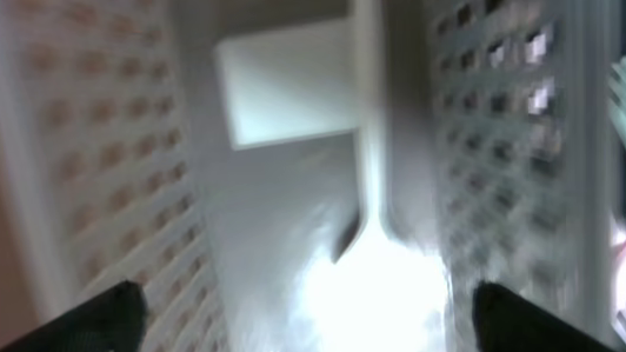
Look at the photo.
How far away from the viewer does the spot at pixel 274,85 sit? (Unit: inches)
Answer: Somewhere near 6.4 inches.
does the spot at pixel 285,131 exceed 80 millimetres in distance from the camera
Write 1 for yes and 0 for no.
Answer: 1
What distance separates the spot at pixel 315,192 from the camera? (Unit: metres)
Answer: 0.172 metres.
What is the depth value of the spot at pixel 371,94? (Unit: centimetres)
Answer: Roughly 16.1 centimetres from the viewpoint.
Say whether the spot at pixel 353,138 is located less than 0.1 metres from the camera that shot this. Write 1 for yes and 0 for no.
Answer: 0
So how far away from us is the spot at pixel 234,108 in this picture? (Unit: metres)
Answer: It's roughly 0.166 metres from the lens.
